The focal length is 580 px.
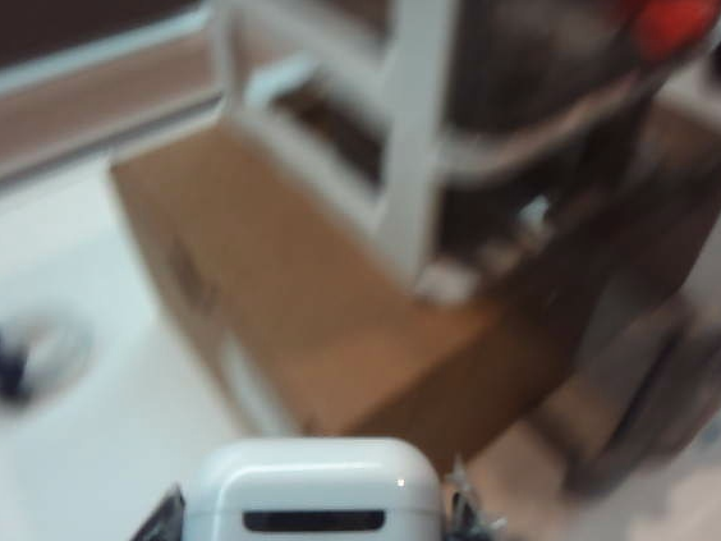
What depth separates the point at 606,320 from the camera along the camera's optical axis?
0.890 ft

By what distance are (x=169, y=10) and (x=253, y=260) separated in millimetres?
430

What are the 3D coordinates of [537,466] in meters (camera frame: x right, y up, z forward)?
(0.078, -0.087, 0.254)

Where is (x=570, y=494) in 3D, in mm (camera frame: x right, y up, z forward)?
(90, -96, 245)

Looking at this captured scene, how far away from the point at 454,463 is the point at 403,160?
14.0cm

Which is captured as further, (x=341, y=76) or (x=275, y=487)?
(x=341, y=76)

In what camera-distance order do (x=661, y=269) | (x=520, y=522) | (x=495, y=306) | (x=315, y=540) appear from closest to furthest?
(x=315, y=540) < (x=495, y=306) < (x=520, y=522) < (x=661, y=269)

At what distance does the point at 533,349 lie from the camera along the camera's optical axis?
9.26 inches

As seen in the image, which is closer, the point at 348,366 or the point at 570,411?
the point at 348,366

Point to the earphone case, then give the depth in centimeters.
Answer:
[311,517], 8.2 centimeters

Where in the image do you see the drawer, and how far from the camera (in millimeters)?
[416,132], 163 millimeters

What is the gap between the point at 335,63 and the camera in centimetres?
18.4

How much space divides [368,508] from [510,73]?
0.12 meters

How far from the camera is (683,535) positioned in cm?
23.1

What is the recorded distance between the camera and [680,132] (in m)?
0.26

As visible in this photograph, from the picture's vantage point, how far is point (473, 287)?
197mm

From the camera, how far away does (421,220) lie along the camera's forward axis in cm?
17.9

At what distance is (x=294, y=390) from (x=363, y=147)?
0.308ft

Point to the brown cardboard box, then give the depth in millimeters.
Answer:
(327,325), 194 millimeters

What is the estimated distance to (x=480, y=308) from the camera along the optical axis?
19.9cm
